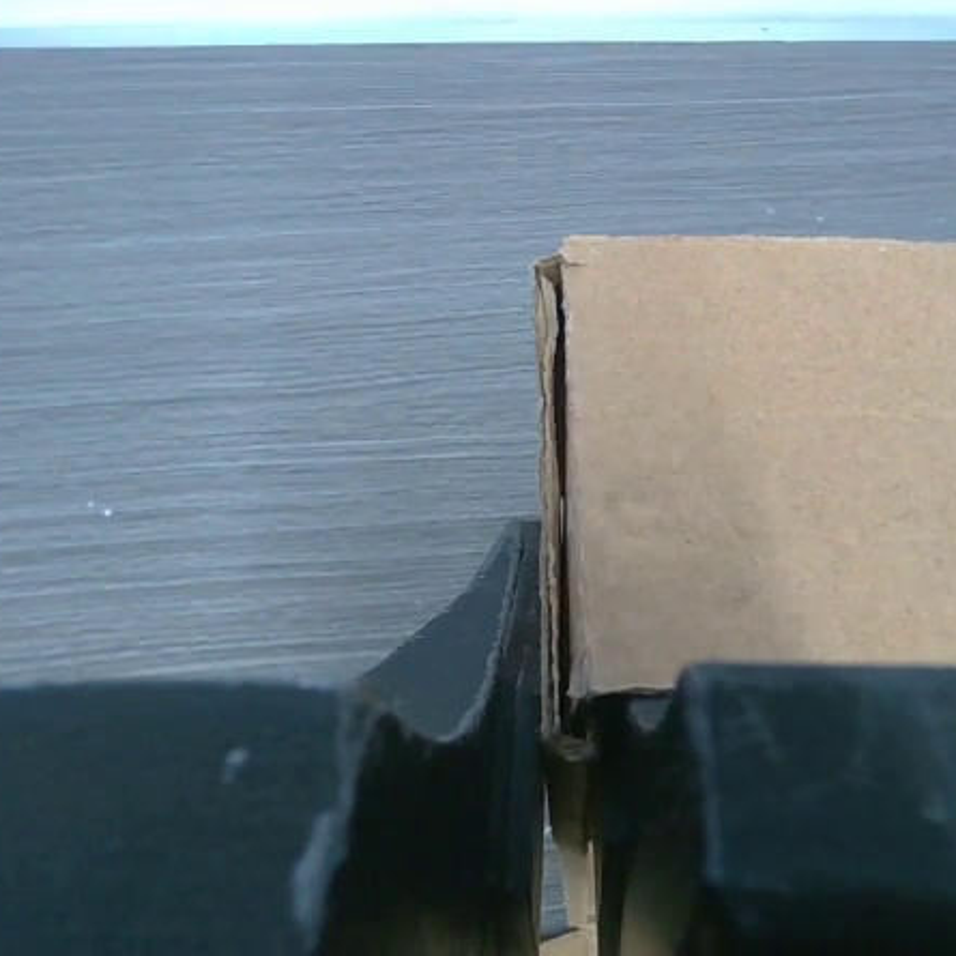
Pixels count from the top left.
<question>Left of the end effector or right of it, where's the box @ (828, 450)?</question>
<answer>Looks like right.</answer>
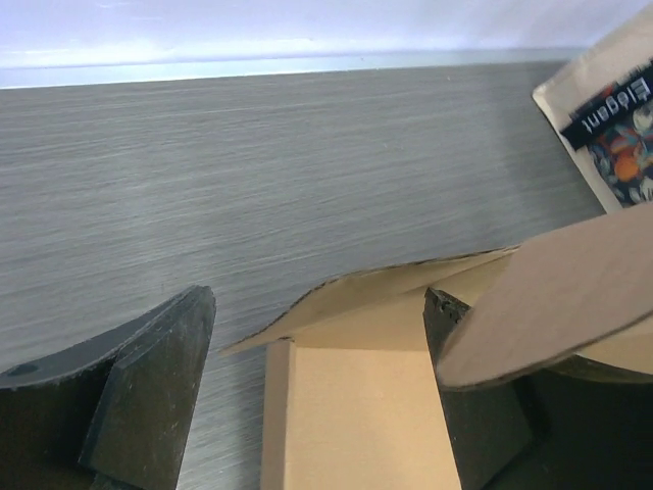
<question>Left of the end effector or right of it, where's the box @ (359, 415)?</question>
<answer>Looks like right.</answer>
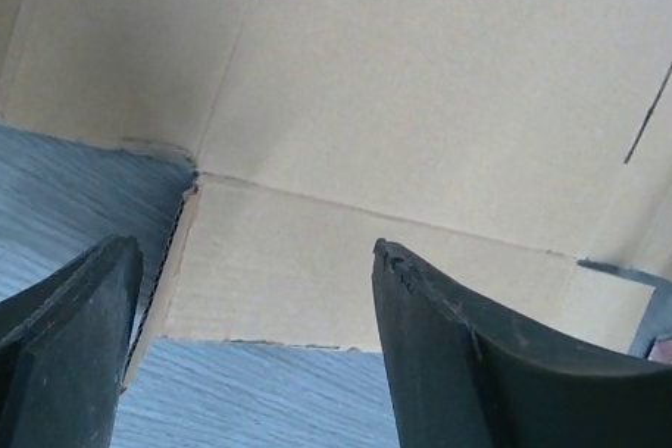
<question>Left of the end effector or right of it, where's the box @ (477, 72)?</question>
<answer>Looks like right.</answer>
